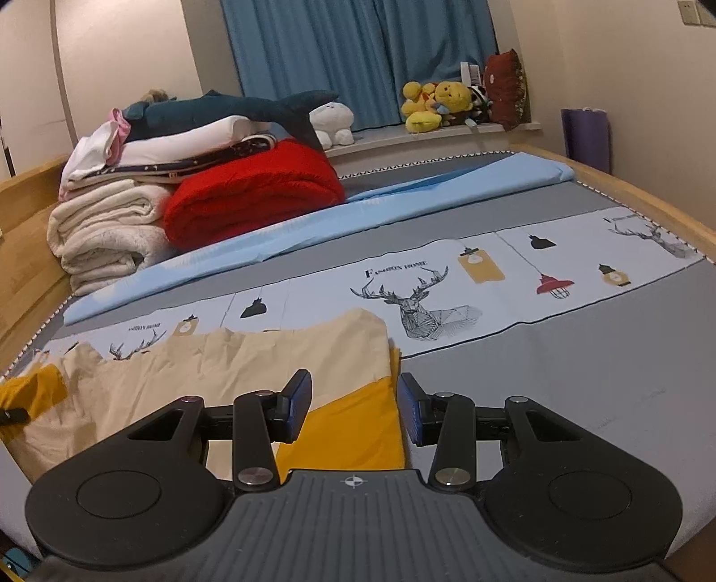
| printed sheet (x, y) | (560, 251) |
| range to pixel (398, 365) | 17.1 inches |
